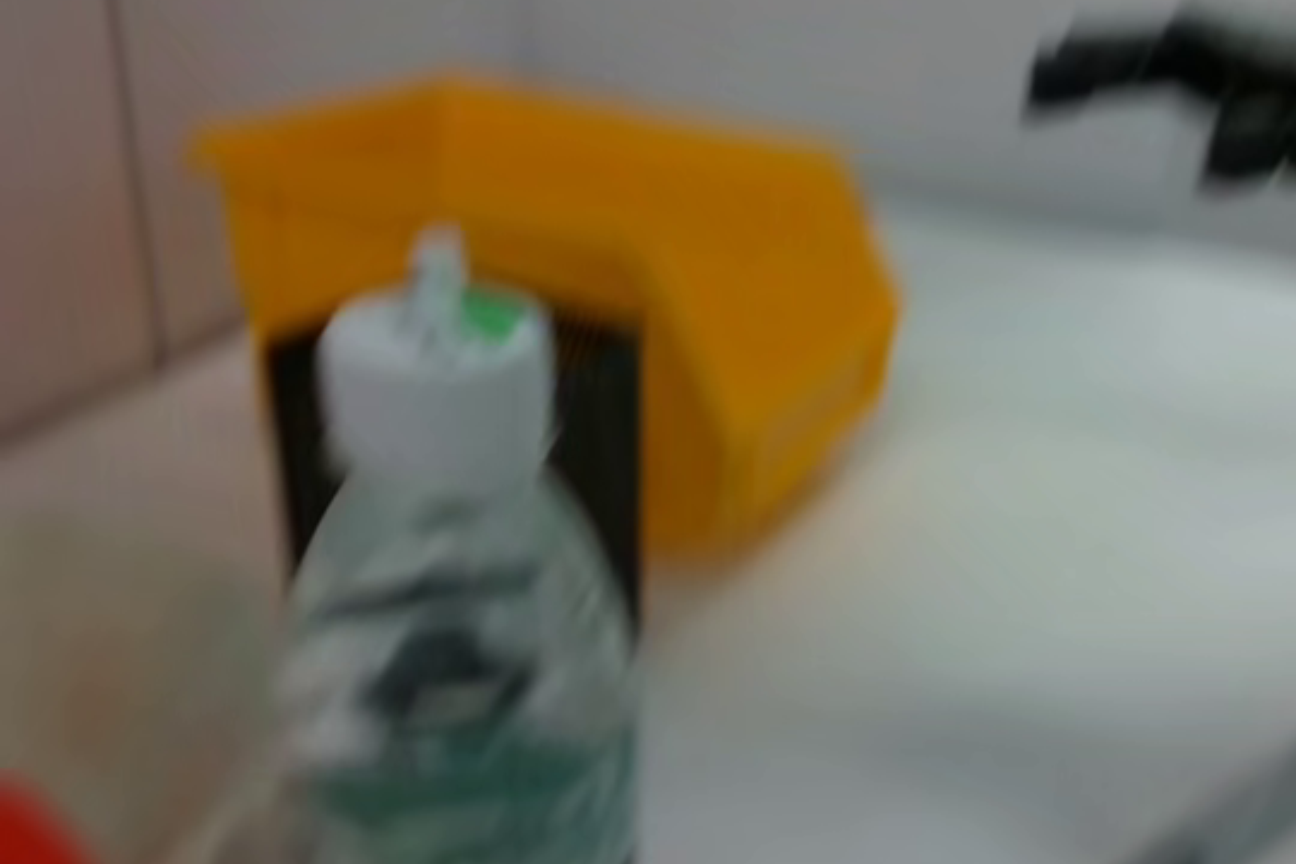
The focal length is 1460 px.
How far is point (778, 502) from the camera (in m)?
0.533
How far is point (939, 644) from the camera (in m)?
0.456
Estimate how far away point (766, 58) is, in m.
0.891
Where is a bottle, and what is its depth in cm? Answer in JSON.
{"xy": [457, 675], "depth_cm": 21.7}
